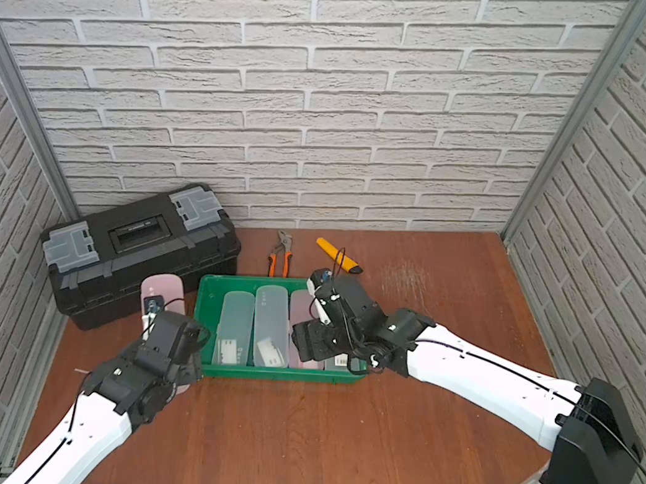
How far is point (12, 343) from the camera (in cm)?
96.2
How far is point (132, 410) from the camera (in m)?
0.518
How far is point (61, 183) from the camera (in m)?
1.113
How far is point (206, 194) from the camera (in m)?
1.066
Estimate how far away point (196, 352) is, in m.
0.739
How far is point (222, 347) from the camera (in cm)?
98.3
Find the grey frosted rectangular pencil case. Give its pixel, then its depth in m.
(341, 360), 0.927 m
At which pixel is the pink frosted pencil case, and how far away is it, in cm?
(171, 287), 83.0 cm
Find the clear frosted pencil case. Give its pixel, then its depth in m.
(231, 347), 0.985 m
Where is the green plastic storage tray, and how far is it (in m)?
(209, 289), 1.069 m
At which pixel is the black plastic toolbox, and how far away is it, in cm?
(98, 264), 92.8 cm
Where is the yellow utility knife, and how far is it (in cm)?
(348, 263), 115.4 cm
